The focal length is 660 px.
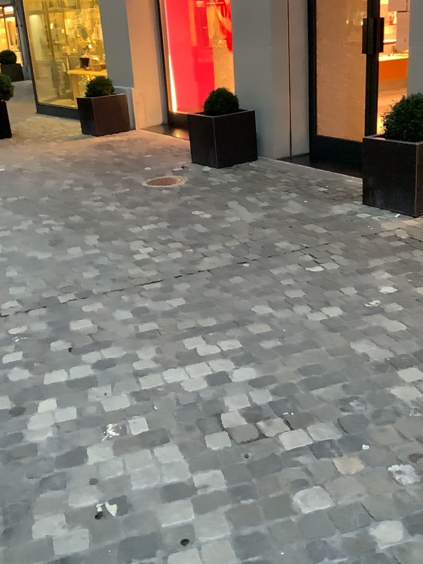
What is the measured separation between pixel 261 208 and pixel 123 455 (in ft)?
9.79

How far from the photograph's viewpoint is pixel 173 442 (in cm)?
226

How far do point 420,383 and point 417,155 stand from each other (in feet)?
7.83

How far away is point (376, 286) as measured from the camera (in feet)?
11.1

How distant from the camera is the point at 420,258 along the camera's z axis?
12.2 feet

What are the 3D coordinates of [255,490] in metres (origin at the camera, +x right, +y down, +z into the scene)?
(0.13, 0.62, 1.99)

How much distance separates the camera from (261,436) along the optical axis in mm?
2249

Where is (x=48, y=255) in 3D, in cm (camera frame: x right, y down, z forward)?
(-104, -17, 429)

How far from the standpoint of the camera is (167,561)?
177 centimetres

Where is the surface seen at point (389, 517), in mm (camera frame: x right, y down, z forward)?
(489, 647, 1830)

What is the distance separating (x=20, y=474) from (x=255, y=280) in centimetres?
178

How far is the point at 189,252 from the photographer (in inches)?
162

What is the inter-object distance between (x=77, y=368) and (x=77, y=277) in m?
1.14

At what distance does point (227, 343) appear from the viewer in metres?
2.92

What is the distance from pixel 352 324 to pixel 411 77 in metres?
2.65

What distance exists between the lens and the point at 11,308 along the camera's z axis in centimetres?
353

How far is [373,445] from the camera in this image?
2.14 m

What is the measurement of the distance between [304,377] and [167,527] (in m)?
0.92
